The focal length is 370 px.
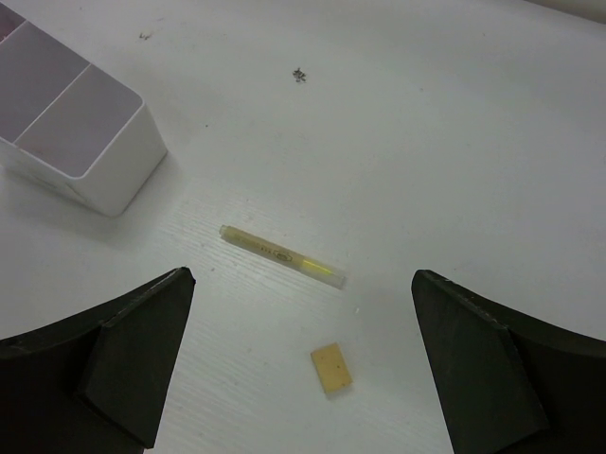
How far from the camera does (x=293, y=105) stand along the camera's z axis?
405 millimetres

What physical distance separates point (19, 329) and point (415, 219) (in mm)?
353

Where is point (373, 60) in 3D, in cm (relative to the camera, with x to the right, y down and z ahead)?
(8.7, -19.4, 43.6)

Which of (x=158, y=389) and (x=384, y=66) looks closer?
(x=158, y=389)

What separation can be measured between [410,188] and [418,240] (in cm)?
5.5

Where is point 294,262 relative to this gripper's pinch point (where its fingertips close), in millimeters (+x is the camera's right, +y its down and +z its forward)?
(-4, 12, 180)

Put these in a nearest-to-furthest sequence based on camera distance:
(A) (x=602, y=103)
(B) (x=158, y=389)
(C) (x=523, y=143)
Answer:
(B) (x=158, y=389) < (C) (x=523, y=143) < (A) (x=602, y=103)

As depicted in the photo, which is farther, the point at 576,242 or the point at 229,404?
the point at 576,242

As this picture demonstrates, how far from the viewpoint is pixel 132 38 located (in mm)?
446

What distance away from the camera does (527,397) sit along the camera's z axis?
72 millimetres

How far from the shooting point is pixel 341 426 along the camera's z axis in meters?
0.277

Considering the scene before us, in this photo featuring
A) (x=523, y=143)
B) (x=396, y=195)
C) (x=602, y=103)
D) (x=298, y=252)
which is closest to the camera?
(x=298, y=252)

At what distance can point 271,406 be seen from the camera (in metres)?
0.282

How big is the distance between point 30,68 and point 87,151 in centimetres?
7.7

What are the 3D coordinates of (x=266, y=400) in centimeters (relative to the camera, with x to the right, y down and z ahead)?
(-2.5, 13.4, 28.3)

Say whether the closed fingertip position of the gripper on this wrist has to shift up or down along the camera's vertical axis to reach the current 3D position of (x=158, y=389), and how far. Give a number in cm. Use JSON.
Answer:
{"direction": "down", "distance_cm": 3.1}

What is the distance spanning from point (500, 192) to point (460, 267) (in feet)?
0.307

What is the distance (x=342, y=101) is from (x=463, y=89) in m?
0.140

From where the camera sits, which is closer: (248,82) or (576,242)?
(576,242)

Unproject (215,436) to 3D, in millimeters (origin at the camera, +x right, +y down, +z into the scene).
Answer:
(-62, 156, 273)

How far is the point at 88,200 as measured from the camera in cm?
32.0

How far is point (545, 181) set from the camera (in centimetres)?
36.9

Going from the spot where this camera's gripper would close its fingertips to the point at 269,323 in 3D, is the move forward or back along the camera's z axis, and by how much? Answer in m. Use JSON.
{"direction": "forward", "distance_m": 0.159}

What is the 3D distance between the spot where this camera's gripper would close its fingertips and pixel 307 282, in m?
0.176

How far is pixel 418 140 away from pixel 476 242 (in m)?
0.121

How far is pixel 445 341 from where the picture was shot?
114 mm

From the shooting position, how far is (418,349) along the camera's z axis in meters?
0.300
